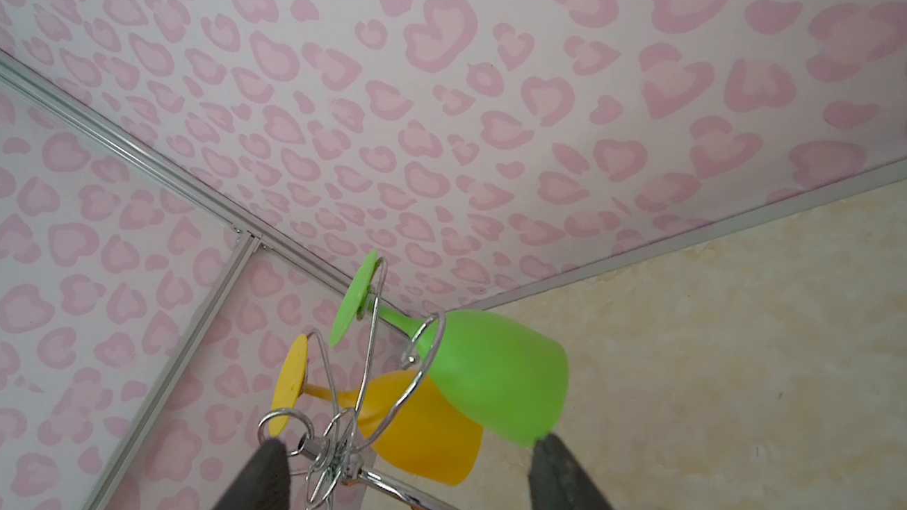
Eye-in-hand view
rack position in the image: [333, 450]
